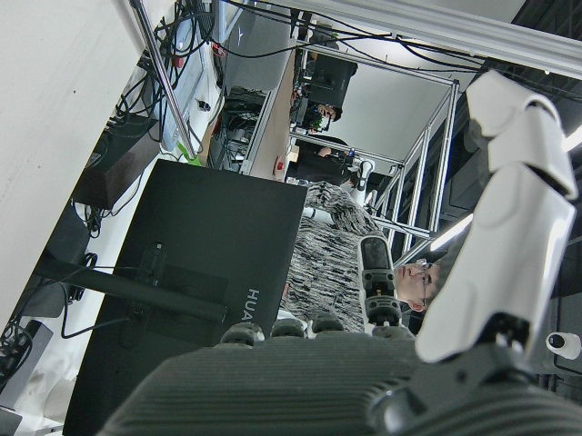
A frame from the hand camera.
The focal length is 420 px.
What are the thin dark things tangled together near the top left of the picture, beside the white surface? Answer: Black cables
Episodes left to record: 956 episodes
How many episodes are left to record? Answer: There are 956 episodes left to record.
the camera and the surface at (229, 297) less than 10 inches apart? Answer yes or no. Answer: No.
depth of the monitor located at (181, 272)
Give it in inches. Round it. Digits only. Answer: 30
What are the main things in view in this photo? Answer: A black monitor, tangled cables, robotic hand parts, metal framing, a white surface and people are in view.
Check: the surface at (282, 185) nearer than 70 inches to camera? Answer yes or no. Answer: Yes.
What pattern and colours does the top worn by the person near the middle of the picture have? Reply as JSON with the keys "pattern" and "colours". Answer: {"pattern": "streaky mottled", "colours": ["black", "white"]}
